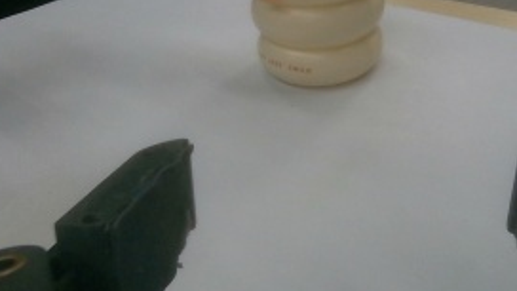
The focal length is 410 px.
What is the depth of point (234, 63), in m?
0.366
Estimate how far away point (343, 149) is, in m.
0.267
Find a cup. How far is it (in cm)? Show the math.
Position in the image: (318, 0)
Endpoints: (251, 5), (382, 5)
Span in pixels = 382 - 251 = 131 px
Physical span ≈ 9.7 cm
Depth = focal length * physical span / span in pixels = 410 * 9.7 / 131 = 30.4 cm
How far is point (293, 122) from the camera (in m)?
0.292
